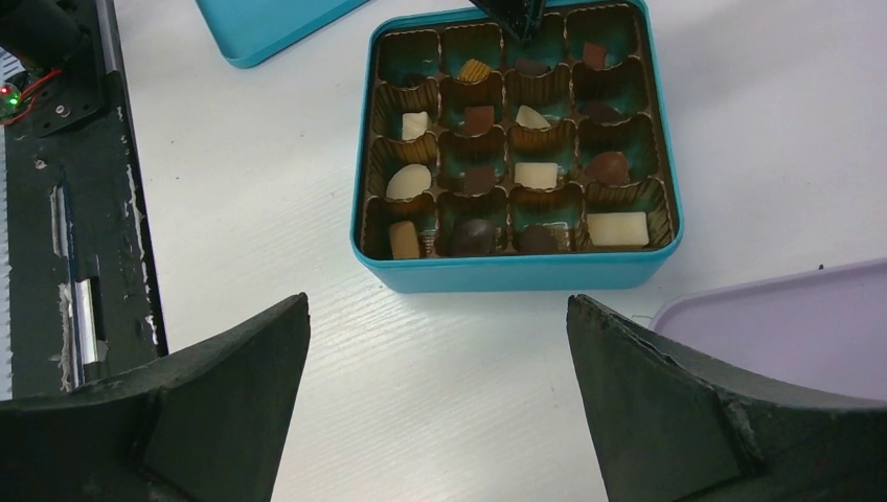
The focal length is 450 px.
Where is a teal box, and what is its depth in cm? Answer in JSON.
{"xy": [423, 46], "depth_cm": 31.4}
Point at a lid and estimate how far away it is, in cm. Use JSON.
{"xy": [256, 26], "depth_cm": 41.7}
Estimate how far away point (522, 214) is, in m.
0.288
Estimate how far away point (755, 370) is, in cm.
25.0
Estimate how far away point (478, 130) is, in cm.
31.1
